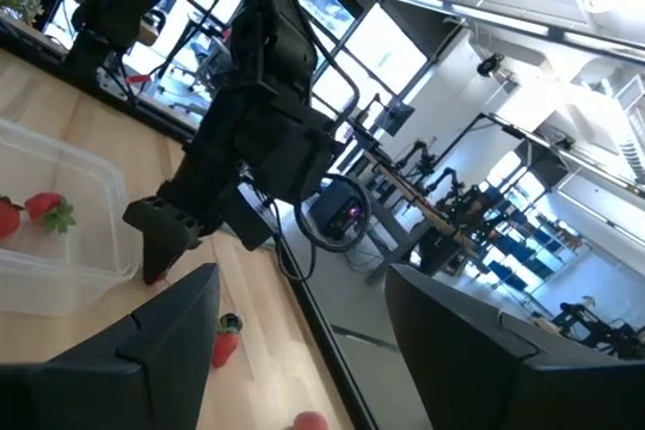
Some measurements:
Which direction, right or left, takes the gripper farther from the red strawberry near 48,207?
Right.
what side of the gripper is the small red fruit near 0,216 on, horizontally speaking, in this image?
Left.
